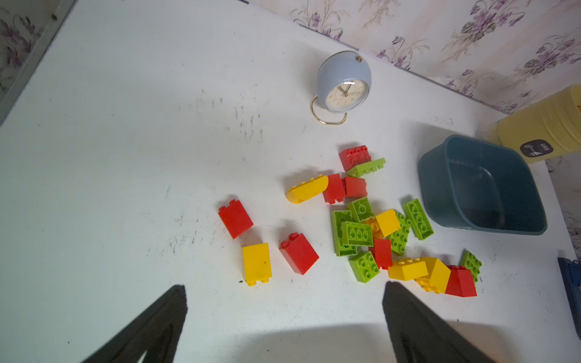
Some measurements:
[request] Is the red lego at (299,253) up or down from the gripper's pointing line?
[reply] down
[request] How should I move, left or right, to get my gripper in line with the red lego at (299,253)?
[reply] right
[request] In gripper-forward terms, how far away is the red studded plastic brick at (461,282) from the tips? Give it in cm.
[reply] roughly 16.1 cm
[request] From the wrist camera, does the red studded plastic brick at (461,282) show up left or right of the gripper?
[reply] right
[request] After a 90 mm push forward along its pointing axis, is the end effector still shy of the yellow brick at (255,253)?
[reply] yes
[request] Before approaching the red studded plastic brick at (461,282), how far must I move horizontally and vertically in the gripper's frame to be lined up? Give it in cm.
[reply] right by 28.7 cm / down by 20.2 cm
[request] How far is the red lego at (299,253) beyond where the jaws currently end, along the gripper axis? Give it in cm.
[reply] roughly 13.7 cm
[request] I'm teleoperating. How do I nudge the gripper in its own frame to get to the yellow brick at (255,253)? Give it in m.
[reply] left by 0.036 m / down by 0.102 m / forward by 0.125 m
